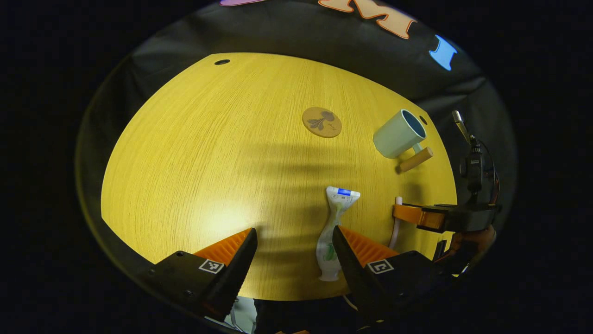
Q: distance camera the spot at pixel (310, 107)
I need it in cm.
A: Approx. 27.1 cm
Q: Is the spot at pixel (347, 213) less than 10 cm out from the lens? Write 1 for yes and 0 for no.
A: 0
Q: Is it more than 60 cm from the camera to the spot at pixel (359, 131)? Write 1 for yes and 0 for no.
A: 0
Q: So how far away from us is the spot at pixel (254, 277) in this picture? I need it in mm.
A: Approx. 143 mm
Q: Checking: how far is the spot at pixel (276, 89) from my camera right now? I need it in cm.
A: Approx. 27.2 cm
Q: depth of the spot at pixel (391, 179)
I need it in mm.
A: Approx. 250 mm
